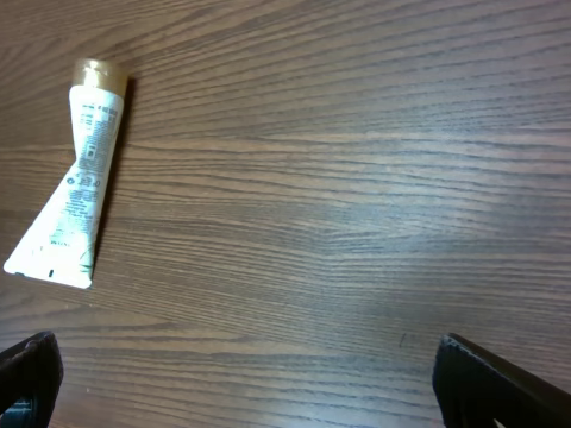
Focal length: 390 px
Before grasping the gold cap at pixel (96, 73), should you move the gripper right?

No

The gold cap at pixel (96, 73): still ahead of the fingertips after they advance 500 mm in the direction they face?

No

